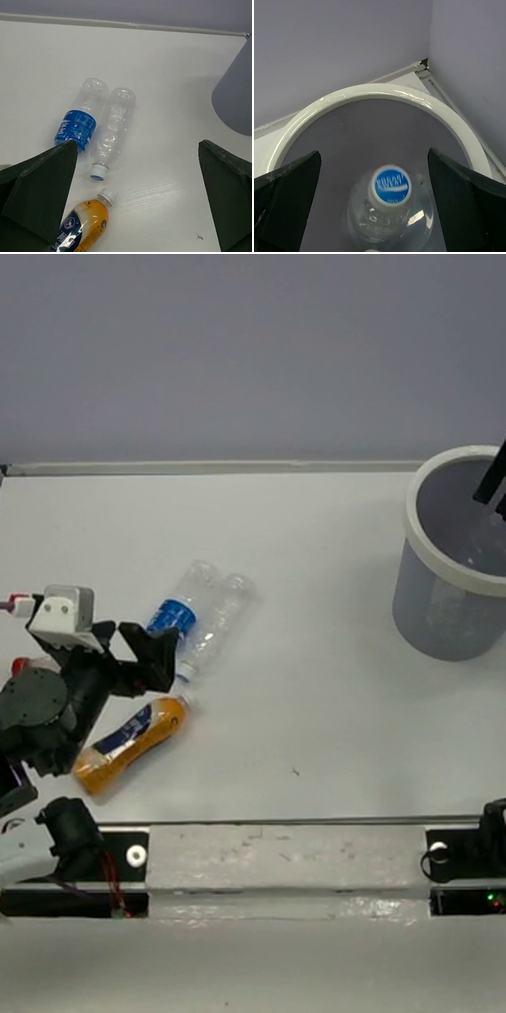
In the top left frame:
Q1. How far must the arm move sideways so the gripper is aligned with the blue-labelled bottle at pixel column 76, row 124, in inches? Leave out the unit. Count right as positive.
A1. -4.9

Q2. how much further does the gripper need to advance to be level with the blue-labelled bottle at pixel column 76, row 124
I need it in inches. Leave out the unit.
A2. 6.8

